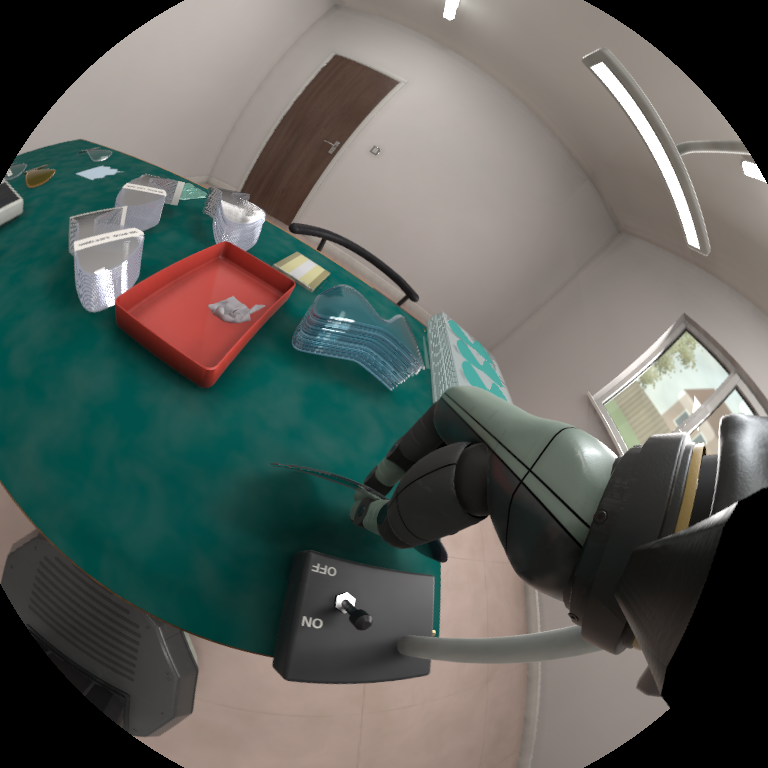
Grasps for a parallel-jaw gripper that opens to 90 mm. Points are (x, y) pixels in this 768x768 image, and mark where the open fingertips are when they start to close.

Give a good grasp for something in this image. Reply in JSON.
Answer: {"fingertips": [[142, 369], [162, 334]]}

